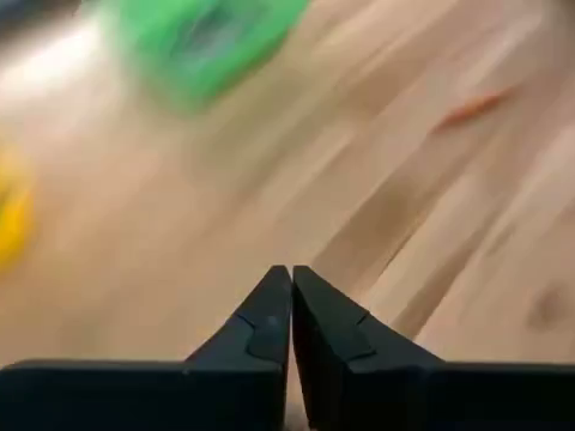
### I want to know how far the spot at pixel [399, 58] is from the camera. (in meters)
It's 0.399 m away.

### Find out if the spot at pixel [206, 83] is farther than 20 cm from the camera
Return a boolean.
True

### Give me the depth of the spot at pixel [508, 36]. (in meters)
I'd say 0.449 m.

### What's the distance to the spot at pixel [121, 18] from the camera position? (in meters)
Approximately 0.315 m.

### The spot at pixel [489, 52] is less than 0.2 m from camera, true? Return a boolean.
False

